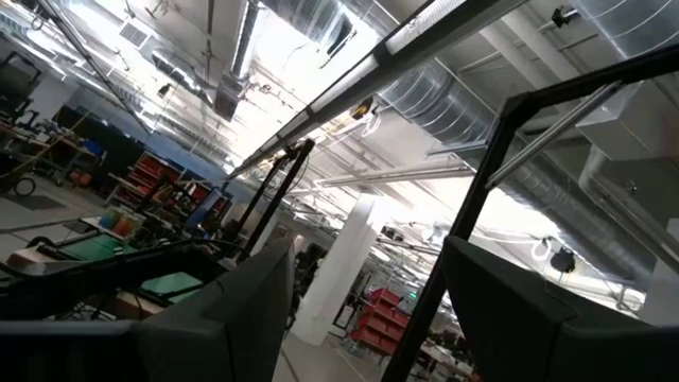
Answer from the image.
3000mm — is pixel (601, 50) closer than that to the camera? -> yes
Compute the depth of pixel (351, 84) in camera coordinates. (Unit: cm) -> 205.0cm
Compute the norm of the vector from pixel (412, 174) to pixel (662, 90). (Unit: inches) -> 103.7in
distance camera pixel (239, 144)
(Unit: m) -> 5.334m
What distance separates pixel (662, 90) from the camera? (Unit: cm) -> 155.5cm
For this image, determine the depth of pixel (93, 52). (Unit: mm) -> 4920mm
